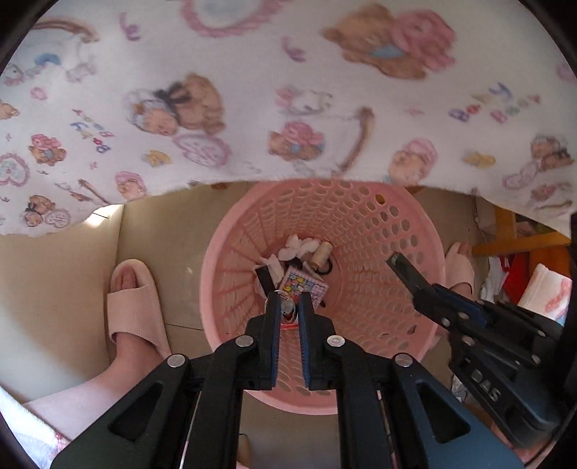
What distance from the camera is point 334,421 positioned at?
0.355 meters

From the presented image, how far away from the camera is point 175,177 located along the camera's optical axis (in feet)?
0.354

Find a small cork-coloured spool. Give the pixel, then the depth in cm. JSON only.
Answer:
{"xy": [321, 253], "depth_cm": 38.1}

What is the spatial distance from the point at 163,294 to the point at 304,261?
0.866 ft

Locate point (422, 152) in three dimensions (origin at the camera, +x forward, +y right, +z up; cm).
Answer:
(8.2, 6.2, 4.1)

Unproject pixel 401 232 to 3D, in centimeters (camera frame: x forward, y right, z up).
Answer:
(23.3, 13.4, 0.9)

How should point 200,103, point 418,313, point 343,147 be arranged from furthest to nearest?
point 418,313 > point 343,147 > point 200,103

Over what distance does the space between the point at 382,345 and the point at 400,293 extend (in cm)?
6.9

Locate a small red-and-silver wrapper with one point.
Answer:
[287, 312]

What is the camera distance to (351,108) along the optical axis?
6.7 centimetres

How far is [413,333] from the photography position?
0.670ft

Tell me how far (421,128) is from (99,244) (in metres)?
0.440

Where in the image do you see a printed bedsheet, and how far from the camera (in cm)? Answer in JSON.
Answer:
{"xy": [252, 108], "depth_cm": 6.6}

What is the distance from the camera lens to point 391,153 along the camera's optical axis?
0.285 feet

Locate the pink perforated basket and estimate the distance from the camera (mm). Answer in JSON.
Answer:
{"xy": [379, 231], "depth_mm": 267}

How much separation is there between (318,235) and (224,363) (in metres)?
0.327

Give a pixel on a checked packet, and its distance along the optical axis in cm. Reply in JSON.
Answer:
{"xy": [305, 285], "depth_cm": 35.6}

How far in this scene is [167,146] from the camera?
0.262 ft

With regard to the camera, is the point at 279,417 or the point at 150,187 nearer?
the point at 150,187

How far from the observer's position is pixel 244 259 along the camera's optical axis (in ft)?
0.882

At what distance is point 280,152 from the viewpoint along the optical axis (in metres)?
0.090

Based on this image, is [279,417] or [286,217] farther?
[279,417]
